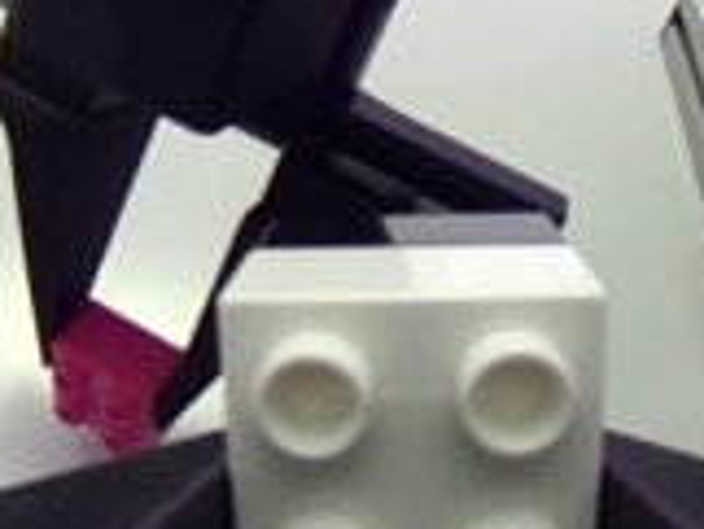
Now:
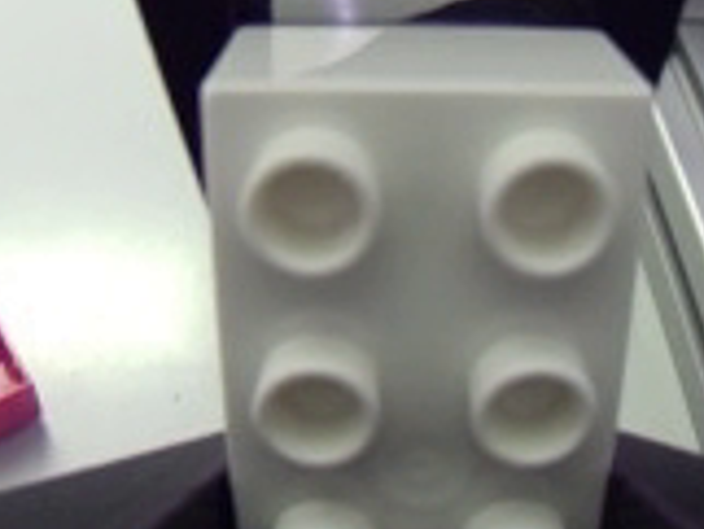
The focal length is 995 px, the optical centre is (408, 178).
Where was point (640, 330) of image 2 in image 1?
out of view
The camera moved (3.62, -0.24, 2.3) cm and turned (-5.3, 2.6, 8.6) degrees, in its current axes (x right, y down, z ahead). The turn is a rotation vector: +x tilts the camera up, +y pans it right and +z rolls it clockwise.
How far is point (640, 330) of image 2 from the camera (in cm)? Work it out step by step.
In image 1: out of view, so can't triangulate
Estimated depth ≈ 31.7 cm
